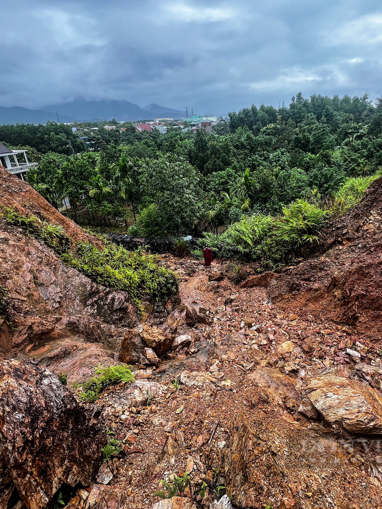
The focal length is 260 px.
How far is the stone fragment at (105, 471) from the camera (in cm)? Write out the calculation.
Endpoints: (105, 461), (105, 485)
Actual span ~ 23.7 cm
Span in pixels = 485 - 461 = 24 px
Depth = focal length * actual span / span in pixels = 260 * 23.7 / 24 = 256.8 cm
